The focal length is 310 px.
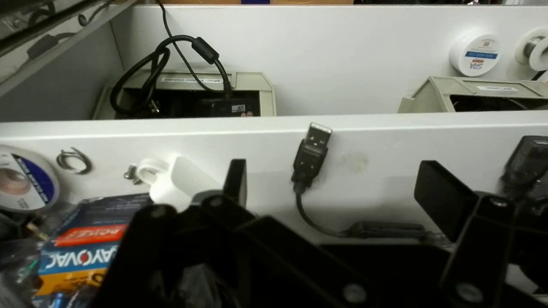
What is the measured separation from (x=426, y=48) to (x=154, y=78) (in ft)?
1.305

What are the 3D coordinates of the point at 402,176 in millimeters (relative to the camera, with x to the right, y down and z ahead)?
(80, 13, 199)

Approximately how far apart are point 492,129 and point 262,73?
32.1cm

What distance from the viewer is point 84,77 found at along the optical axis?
36.6 centimetres

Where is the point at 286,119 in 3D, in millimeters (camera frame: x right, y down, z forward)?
(6, -21, 186)

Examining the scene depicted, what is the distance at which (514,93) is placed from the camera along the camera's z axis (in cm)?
44.8

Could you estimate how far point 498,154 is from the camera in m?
0.193

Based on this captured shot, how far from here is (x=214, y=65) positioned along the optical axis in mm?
471

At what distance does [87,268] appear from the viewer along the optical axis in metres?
0.158

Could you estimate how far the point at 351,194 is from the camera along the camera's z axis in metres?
0.207

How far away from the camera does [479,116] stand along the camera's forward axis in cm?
18.8

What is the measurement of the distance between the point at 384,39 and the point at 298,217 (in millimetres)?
366

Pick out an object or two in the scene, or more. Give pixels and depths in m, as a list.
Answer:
- shelf [381, 141]: 0.182 m

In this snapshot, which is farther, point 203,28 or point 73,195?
point 203,28

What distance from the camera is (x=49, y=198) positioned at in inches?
7.34

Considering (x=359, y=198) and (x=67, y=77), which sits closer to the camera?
(x=359, y=198)

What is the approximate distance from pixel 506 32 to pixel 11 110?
0.620 meters

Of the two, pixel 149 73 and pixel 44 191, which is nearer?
pixel 44 191
